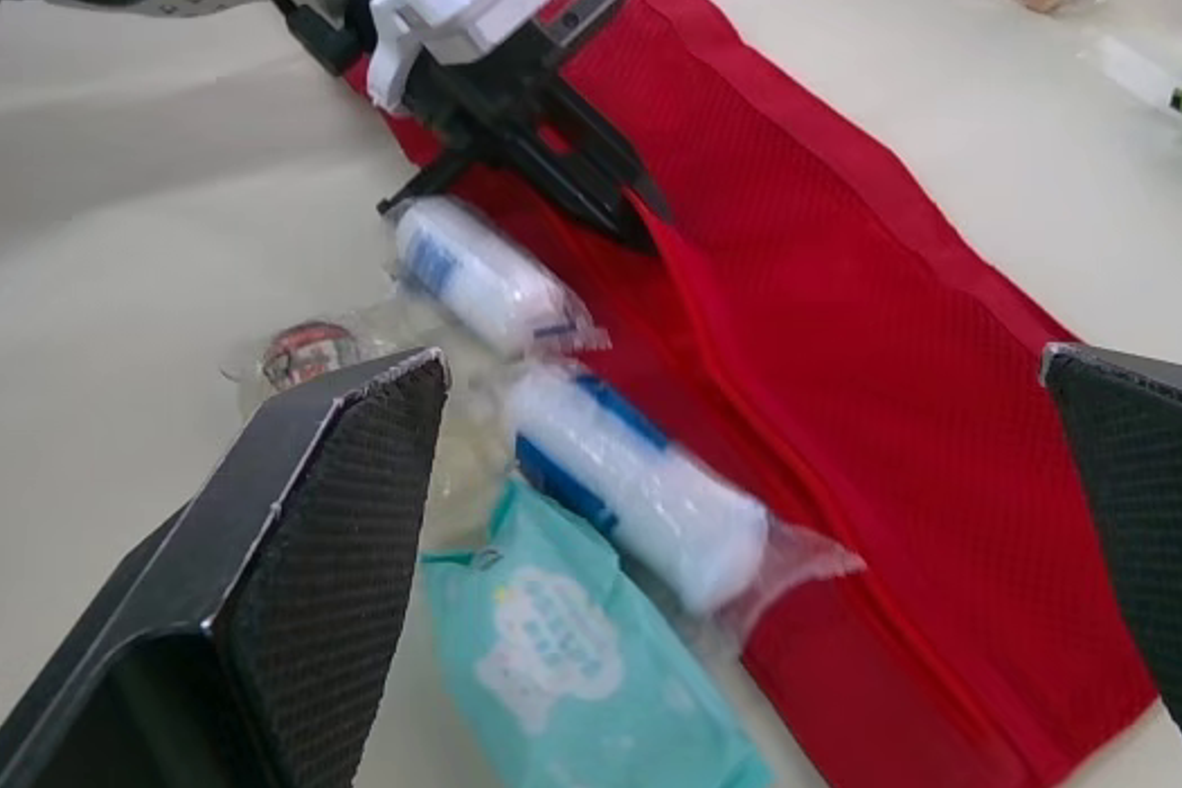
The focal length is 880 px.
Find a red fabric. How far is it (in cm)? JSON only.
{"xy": [816, 338], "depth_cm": 30.4}
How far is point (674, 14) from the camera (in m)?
0.435
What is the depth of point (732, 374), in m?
0.285
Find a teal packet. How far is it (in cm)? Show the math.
Location: (615, 744)
Edge pixels: (489, 757), (665, 624)
Span in pixels = sqrt((665 - 489)^2 + (757 - 624)^2) = 221 px
Actual span: about 5.0 cm
Distance from the camera = focal length * actual span / span in pixels = 880 * 5.0 / 221 = 19.9 cm
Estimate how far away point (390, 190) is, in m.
0.340
